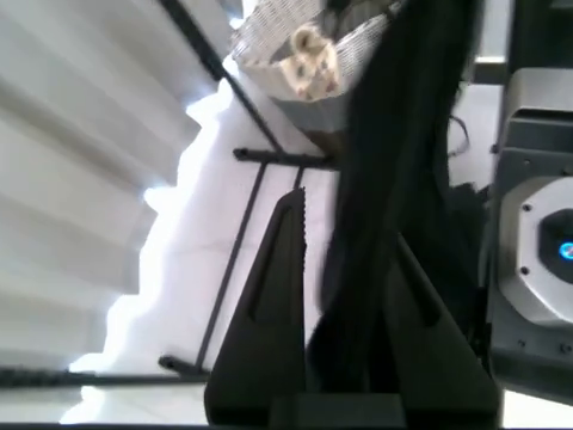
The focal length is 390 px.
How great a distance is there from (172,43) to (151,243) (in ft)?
2.174

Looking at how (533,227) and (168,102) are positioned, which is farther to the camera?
(168,102)

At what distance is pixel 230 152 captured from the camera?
1.360 m

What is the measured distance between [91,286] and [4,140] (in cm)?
45.7

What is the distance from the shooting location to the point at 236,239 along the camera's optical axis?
4.046 feet

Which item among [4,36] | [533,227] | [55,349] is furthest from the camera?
[55,349]

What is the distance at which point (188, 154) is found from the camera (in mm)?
1401

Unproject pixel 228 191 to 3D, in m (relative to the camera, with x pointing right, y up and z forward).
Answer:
(-0.195, 0.079, 1.306)

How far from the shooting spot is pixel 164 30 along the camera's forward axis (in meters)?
1.229

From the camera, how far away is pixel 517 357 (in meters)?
0.315

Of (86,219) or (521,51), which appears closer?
(521,51)

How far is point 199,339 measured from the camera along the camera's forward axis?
44.95 inches

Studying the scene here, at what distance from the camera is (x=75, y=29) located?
3.269 ft

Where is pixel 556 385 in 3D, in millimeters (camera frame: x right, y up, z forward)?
(213, -134, 296)

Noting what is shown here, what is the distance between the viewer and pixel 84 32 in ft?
3.335

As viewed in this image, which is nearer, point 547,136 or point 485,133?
point 547,136

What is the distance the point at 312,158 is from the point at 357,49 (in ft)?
1.476

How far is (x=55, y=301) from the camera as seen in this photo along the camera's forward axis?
107.4 cm

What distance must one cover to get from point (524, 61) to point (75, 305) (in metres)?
1.211

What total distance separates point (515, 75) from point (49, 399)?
1.279m

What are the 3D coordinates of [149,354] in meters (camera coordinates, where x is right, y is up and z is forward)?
(-0.414, -0.422, 1.170)

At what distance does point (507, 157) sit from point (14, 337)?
1.150 meters

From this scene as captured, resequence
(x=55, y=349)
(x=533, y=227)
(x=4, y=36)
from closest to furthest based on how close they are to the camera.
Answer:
(x=533, y=227)
(x=4, y=36)
(x=55, y=349)
